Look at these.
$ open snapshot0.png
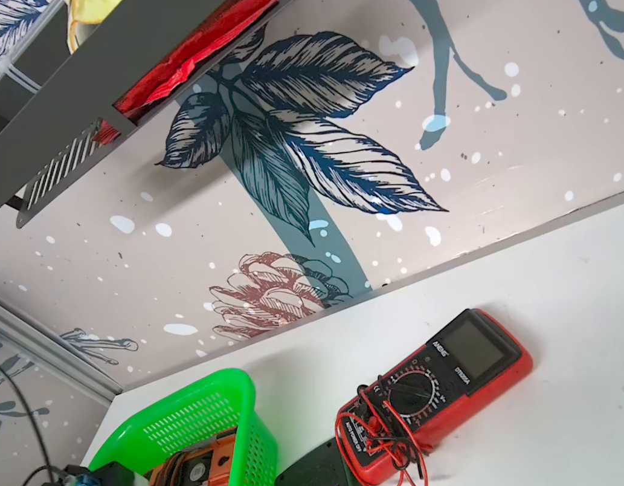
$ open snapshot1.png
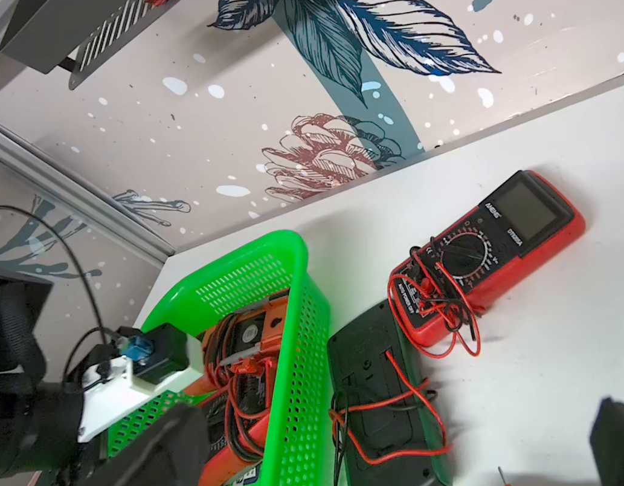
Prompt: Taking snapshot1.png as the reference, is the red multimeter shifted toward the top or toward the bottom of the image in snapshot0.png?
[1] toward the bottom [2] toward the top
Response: 1

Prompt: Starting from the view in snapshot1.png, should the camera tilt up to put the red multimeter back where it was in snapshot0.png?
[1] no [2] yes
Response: 2

